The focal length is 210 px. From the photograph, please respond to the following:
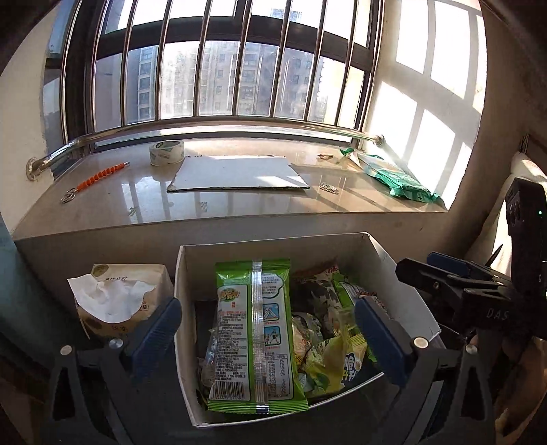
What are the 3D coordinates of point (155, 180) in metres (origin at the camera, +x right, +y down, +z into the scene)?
(-0.244, -0.122, 0.391)

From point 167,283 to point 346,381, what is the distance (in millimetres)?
263

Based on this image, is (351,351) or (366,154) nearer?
(351,351)

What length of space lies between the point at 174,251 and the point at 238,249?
0.122 m

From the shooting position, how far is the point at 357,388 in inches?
5.26

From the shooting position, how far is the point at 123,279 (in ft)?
0.752

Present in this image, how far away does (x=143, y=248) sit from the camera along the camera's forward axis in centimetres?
29.3

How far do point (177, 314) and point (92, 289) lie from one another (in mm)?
199

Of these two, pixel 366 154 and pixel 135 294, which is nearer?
pixel 135 294

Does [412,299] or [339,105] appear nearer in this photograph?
[412,299]

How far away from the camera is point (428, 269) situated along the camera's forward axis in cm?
11.7

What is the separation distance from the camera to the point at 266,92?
574 mm

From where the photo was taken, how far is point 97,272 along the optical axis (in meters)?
0.230

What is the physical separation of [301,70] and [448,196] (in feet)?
2.118

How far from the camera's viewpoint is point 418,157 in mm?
583

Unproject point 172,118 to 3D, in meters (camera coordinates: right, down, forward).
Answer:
(-0.305, -0.373, 0.535)

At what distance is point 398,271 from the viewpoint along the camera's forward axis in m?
0.140
